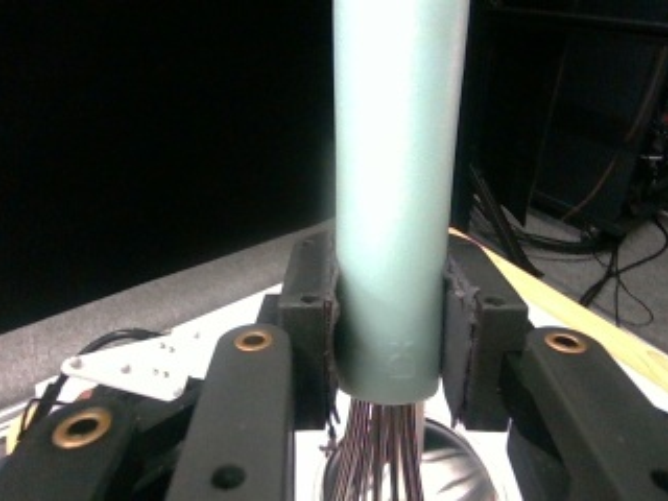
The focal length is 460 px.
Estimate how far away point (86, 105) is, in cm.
102.9
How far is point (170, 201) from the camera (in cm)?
126.4
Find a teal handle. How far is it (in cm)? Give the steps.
Position in the image: (397, 188)
Edge pixels: (337, 202), (449, 202)
Size in the image = 449 - 337 = 112 px
Actual size ~ 2.2 cm
Depth = focal length * actual size / size in the image = 460 * 2.2 / 112 = 9.0 cm
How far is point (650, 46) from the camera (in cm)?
117.1
